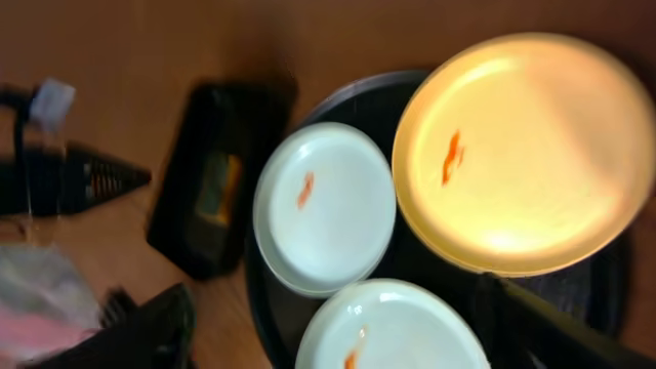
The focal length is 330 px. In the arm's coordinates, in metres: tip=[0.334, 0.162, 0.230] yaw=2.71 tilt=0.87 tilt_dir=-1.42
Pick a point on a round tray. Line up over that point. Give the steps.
Round tray: at (584, 288)
Going straight down, the gripper lands at: (476, 284)
Gap right in the picture ≈ 0.076 m
Gap up in the picture ≈ -0.002 m
Picture right, in the arm's axes = (cos(yaw), sin(yaw)) = (cos(2.71), sin(2.71)) = (-0.908, 0.418)
Picture up, in the arm's axes = (-sin(yaw), cos(yaw)) = (-0.418, -0.908)
Move = gap right × picture right + gap up × picture up = 0.076 × (-0.908, 0.418) + (-0.002) × (-0.418, -0.908) = (-0.068, 0.034) m
Target = tip + move = (0.334, 0.162) + (-0.068, 0.034) = (0.266, 0.196) m
Length of the move = √((-0.068)² + 0.034²) = 0.076 m
Lined up before the move (within 0.02 m)? 0.076 ≥ 0.02, so no
